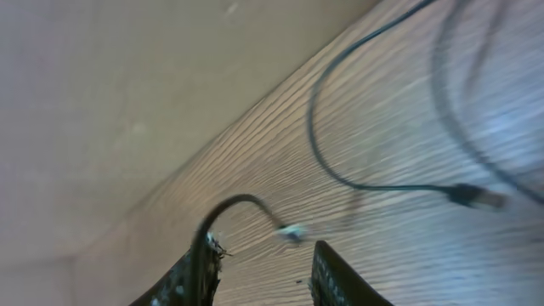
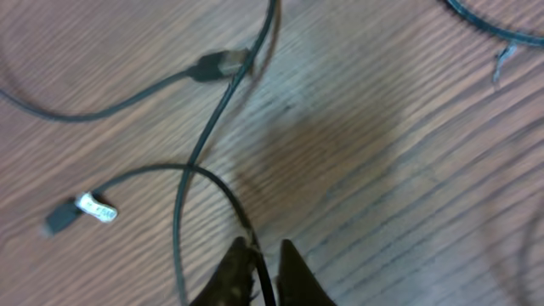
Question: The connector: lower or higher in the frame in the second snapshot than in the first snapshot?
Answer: Higher.

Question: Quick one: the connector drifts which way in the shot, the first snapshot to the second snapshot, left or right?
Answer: Left.

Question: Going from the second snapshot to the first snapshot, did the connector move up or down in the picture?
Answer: Down.

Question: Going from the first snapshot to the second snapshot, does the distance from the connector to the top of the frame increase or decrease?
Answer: Decrease.

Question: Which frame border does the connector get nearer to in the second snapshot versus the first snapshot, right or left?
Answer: Left.

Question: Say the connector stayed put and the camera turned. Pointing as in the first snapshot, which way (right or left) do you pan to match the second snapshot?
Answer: Right.

